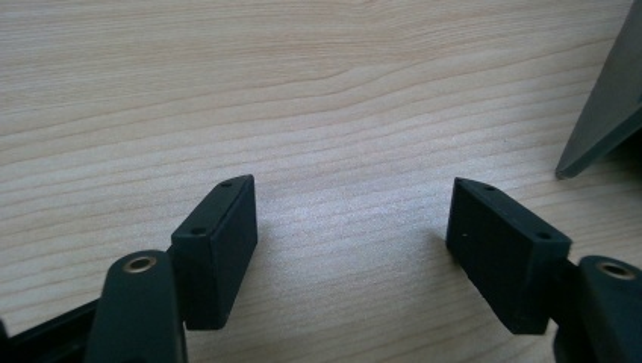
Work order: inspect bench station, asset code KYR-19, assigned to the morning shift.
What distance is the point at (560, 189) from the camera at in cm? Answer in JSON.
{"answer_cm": 11.8}
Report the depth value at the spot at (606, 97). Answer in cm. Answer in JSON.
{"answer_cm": 11.8}
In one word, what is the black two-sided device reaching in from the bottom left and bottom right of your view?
Gripper
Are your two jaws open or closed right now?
They are open.
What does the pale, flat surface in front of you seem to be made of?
It seems to be made of wood or a wood-look laminate.
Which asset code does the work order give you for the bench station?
The asset code is KYR-19.
